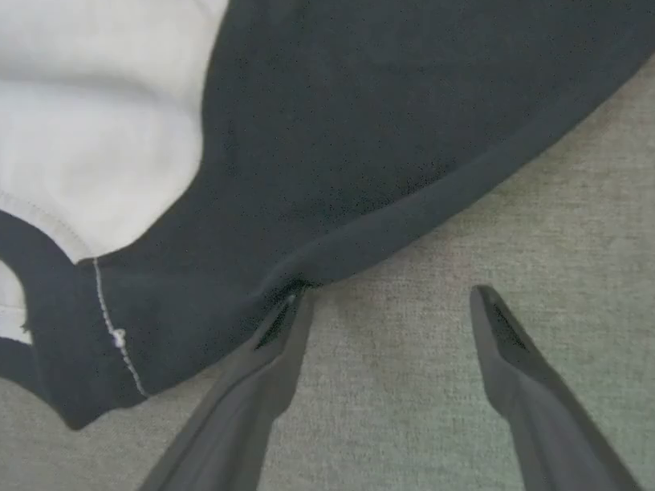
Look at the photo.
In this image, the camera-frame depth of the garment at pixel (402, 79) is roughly 10.8 centimeters.
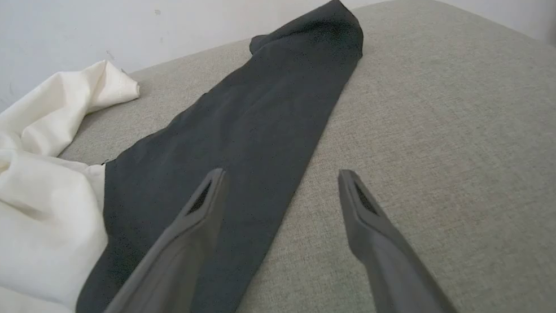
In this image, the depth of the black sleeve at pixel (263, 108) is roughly 22.8 centimeters.
